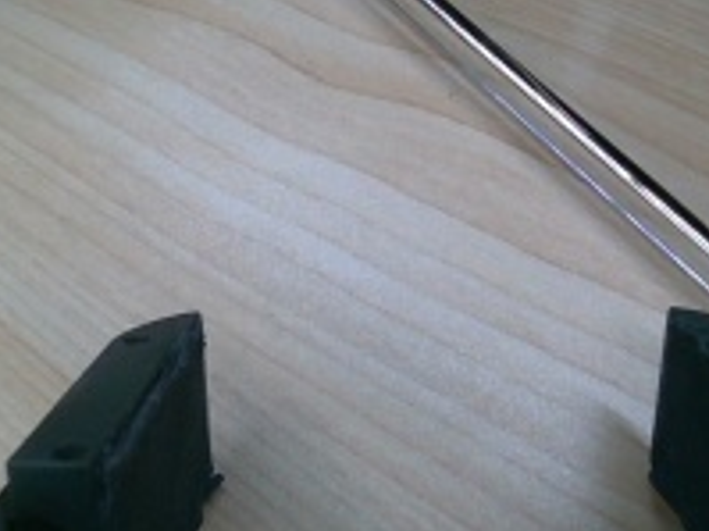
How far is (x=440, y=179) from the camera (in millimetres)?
132

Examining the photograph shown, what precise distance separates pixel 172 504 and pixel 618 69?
0.114m

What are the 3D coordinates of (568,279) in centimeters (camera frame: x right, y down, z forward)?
(3.3, 0.2, 12.0)

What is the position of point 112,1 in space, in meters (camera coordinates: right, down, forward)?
(-0.049, -0.053, 0.159)

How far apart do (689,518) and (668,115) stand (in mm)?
77

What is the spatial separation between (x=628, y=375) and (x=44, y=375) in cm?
8.5

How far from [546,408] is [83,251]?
7.6 cm

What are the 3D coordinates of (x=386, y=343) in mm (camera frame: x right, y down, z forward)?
(5, 12, 115)

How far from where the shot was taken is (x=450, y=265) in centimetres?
12.2

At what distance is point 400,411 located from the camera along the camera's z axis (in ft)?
0.356

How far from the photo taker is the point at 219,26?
0.508 ft

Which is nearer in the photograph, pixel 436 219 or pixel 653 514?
pixel 653 514

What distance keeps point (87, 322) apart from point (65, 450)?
5.7 cm

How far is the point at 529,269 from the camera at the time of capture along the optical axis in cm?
12.1

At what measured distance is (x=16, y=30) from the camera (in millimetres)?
155

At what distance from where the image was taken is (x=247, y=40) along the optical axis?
6.00 inches

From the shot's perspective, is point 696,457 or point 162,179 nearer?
point 696,457

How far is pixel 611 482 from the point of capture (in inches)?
4.01

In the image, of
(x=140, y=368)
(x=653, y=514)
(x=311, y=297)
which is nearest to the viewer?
(x=140, y=368)

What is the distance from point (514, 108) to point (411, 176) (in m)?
0.025

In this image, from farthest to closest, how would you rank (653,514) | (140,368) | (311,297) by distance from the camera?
(311,297) > (653,514) > (140,368)

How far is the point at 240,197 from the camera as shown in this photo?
0.429 ft

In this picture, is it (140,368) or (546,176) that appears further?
(546,176)
